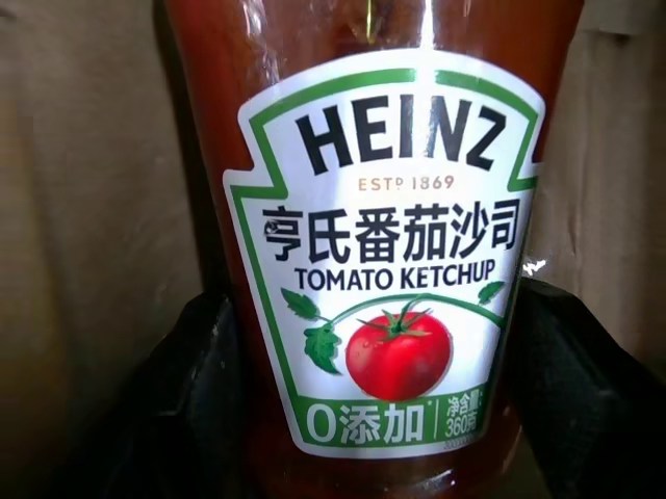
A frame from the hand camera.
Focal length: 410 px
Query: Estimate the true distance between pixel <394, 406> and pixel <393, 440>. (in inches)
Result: 0.3 inches
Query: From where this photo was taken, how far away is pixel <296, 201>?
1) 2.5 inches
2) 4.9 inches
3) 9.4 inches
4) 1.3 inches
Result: 1
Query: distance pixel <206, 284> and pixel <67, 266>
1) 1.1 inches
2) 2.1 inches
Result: 1
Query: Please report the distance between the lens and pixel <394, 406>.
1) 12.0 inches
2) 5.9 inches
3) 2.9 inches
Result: 3
